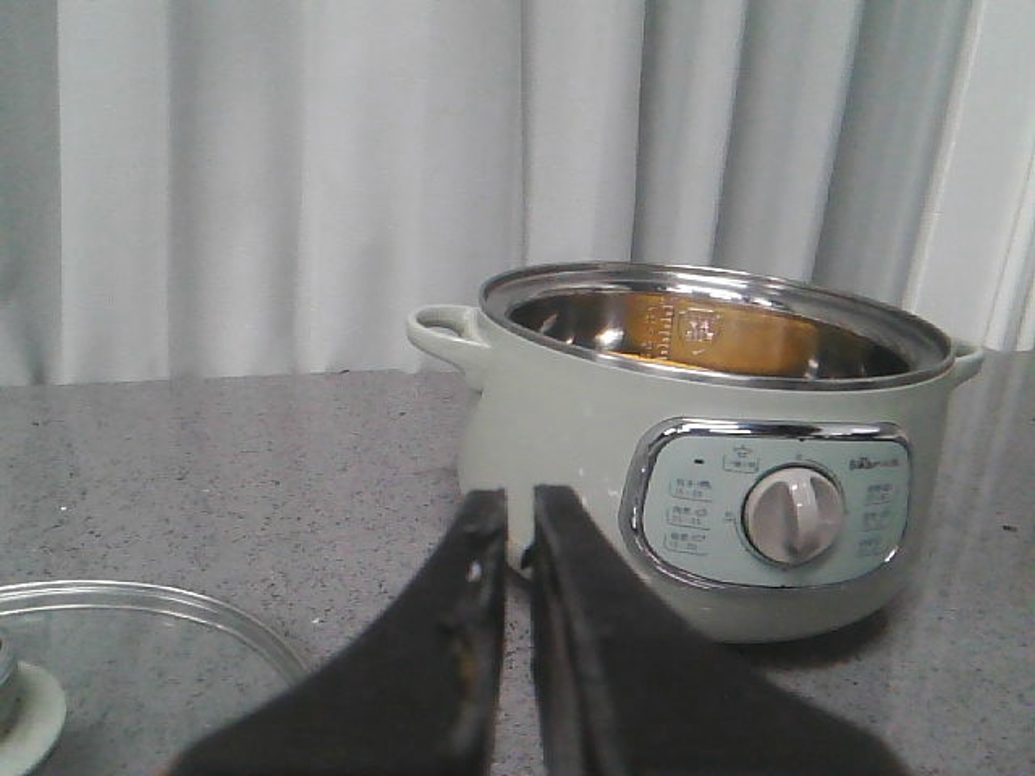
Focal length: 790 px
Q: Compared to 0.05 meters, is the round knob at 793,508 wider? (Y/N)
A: N
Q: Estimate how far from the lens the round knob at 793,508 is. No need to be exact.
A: 0.31 meters
